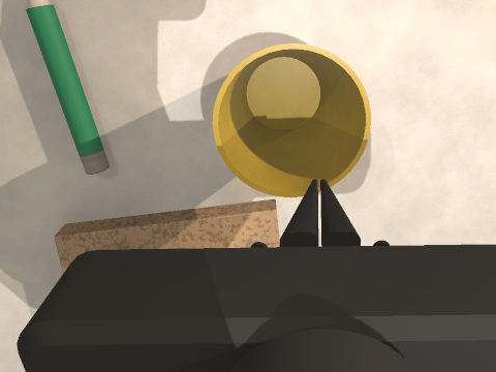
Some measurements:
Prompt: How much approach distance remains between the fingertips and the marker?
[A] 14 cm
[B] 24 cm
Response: A

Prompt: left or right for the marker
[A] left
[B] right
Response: A

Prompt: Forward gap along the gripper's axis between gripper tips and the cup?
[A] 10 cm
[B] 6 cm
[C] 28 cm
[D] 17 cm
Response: D

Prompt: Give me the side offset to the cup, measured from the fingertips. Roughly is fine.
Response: Left by 2 cm.

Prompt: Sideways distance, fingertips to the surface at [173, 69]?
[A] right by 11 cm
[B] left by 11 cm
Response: B

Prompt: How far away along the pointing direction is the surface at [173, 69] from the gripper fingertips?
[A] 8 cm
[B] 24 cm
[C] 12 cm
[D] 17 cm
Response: D

